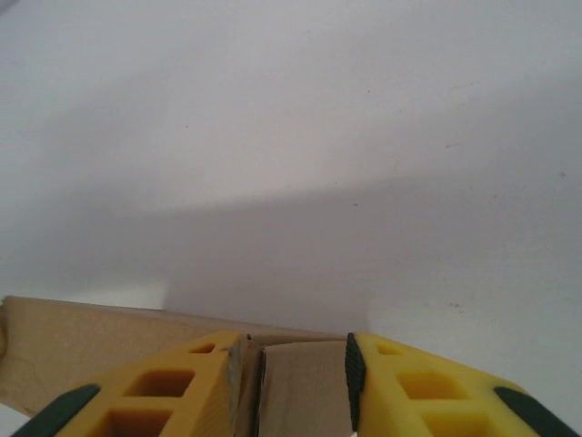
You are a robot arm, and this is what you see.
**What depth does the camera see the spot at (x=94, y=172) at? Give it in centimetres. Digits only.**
32.9

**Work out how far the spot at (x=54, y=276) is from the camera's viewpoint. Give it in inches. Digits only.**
12.8

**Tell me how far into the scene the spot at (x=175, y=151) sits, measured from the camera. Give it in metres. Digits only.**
0.282

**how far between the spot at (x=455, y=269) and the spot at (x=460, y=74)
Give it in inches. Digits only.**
4.1

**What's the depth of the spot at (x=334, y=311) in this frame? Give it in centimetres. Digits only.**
19.4

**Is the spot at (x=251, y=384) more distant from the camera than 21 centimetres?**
No

